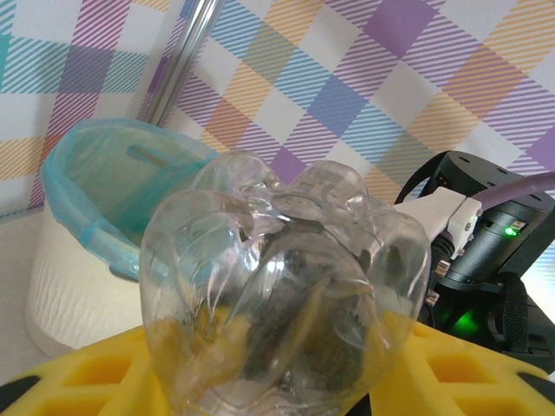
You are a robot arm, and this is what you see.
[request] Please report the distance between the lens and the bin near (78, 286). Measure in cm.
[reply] 40.5cm
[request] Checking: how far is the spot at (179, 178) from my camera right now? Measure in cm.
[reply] 59.0cm
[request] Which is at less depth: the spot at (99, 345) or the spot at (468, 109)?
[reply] the spot at (99, 345)
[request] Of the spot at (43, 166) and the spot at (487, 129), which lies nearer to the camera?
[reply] the spot at (43, 166)
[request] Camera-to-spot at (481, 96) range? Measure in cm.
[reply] 57.7cm
